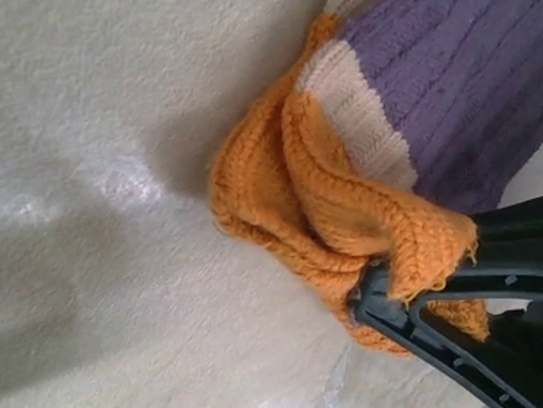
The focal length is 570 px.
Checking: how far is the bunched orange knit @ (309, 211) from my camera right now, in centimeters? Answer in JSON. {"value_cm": 10.6}
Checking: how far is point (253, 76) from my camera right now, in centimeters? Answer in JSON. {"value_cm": 10.1}
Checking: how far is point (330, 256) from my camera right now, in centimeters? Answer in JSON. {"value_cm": 11.4}
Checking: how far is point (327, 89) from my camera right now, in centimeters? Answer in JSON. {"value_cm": 10.2}
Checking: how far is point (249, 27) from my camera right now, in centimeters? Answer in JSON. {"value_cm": 9.6}
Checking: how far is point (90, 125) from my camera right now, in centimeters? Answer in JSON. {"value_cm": 8.4}
